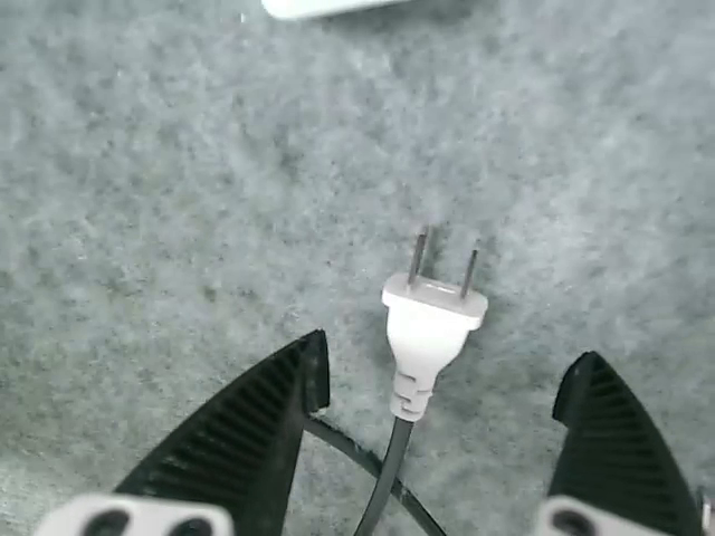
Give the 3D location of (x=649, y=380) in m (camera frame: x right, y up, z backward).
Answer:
(0.074, -0.029, -0.132)

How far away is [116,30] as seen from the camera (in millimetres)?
115

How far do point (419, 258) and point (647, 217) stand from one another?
5.2 centimetres

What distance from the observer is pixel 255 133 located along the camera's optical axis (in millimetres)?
120

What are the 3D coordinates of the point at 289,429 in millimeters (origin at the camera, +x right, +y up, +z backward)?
(-16, -33, -103)

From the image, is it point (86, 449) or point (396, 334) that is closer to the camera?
point (396, 334)

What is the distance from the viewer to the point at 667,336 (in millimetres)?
126

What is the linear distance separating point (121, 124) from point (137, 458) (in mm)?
122

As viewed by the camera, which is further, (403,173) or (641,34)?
(403,173)

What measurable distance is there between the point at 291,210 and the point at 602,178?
73mm

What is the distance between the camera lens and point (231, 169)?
12.6 centimetres

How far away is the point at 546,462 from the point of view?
15.1 centimetres

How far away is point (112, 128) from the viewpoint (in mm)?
126

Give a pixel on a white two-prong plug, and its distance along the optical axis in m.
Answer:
(435, 314), 0.119 m

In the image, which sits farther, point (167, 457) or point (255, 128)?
point (255, 128)

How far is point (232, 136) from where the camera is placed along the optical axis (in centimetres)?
12.2

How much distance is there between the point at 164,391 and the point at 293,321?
0.056 metres

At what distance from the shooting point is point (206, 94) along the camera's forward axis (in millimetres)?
118
